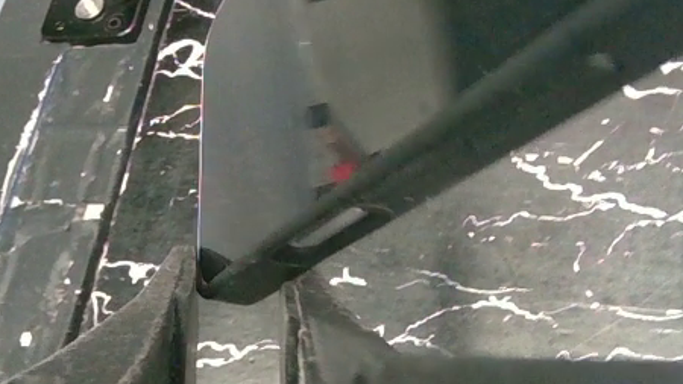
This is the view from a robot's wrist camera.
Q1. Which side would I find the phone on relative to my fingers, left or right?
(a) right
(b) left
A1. (a)

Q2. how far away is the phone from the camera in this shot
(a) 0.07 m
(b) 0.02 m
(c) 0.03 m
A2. (a)

